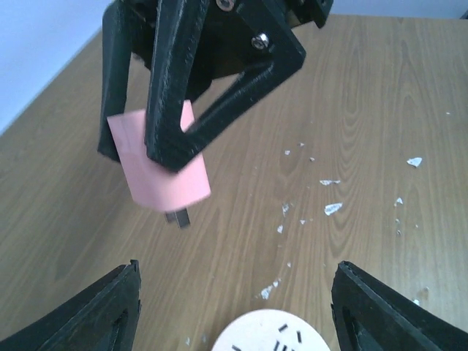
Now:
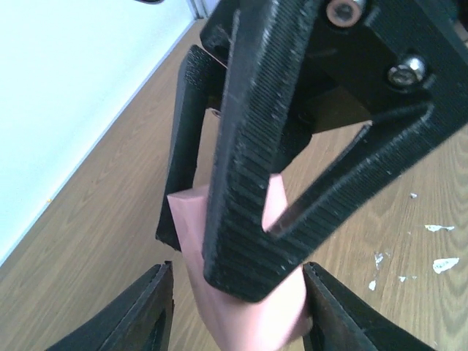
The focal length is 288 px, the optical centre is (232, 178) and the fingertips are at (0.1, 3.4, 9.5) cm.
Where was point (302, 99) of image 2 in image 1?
[203, 53]
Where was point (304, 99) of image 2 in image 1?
[204, 53]
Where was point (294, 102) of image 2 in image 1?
[197, 54]
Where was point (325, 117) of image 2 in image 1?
[218, 66]
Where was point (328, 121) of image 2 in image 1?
[221, 69]
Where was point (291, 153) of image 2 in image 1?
[198, 93]
